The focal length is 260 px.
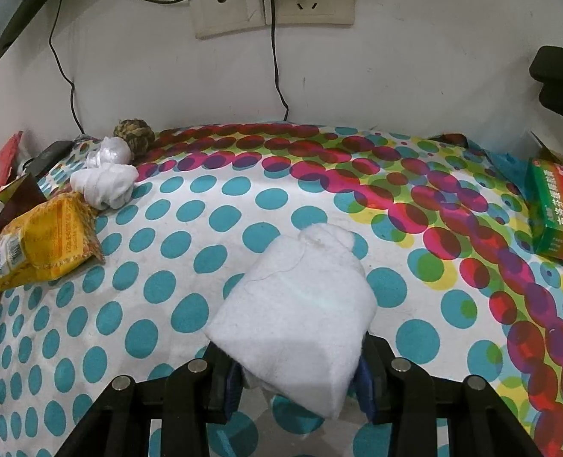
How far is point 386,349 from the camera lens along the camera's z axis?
0.08m

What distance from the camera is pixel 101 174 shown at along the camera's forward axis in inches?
7.64

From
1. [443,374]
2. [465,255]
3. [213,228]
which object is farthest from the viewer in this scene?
[213,228]

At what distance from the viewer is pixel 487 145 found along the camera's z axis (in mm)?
226

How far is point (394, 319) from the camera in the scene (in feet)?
0.40

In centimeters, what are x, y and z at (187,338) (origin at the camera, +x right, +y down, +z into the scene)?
(-5.1, 5.8, 12.6)

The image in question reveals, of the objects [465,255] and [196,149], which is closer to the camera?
[465,255]

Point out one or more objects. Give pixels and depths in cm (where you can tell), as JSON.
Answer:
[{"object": "brown woven ball", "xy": [134, 133], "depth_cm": 25.2}, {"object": "dotted tablecloth", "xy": [170, 258], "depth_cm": 16.7}, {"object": "folded white cloth", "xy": [298, 313], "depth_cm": 8.0}, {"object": "yellow snack packet", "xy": [37, 245]}]

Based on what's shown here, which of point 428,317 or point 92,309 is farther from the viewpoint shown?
point 92,309

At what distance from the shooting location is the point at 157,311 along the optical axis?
0.14 m

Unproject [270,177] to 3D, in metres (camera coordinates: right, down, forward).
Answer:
(-0.009, -0.042, 0.214)

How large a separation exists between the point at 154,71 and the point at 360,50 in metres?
0.25

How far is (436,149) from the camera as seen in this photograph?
0.23 meters

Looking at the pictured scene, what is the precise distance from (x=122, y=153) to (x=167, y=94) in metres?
0.12

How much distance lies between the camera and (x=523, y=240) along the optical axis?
0.14 m

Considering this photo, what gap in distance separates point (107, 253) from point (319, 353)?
187 millimetres

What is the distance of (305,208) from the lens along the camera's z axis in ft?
0.60

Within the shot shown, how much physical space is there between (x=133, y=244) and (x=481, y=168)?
12.79 inches
